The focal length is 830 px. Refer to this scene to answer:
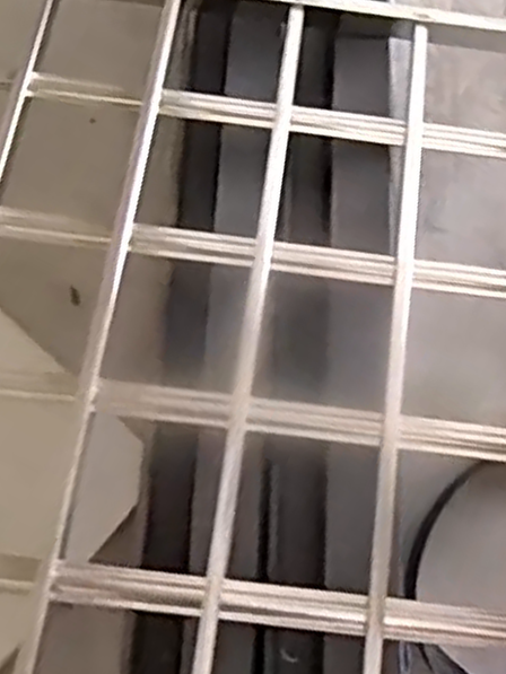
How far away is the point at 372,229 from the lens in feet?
1.569

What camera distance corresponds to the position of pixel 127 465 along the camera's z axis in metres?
0.506

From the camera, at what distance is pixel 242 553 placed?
439mm

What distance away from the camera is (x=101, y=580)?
1.414ft

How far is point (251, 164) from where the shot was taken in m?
0.507

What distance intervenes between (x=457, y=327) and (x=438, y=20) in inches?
7.57

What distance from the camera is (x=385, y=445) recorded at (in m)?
0.439

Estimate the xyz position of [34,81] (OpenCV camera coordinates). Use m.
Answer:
(-0.128, -0.149, 0.479)

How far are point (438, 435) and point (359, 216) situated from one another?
13.1 centimetres

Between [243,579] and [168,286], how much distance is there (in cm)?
16.9

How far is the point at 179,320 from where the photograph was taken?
0.505 meters

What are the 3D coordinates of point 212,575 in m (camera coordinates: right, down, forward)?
(-0.017, 0.108, 0.431)

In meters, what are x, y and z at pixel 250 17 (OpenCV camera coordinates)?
(-0.003, -0.200, 0.494)

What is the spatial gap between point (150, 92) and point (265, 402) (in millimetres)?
191

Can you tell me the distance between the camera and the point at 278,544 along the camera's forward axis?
447mm

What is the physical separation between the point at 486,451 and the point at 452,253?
15.2 cm

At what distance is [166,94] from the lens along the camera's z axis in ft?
1.566
